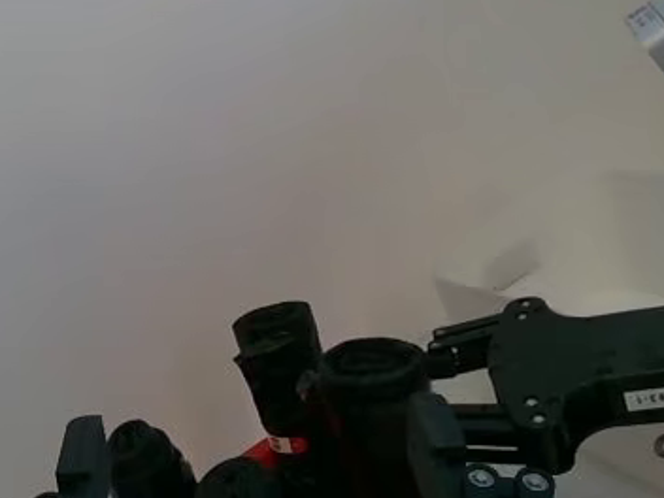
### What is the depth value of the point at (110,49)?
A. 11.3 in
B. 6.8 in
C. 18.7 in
C.

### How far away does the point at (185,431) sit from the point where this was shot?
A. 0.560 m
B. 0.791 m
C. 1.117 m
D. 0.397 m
A.

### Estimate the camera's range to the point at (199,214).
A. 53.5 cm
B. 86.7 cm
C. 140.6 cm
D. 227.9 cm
A.

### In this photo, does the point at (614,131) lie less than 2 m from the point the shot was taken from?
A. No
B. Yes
B.

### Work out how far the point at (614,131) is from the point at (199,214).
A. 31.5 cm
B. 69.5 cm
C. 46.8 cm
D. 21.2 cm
C.

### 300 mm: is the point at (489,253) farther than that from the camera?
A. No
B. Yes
B.

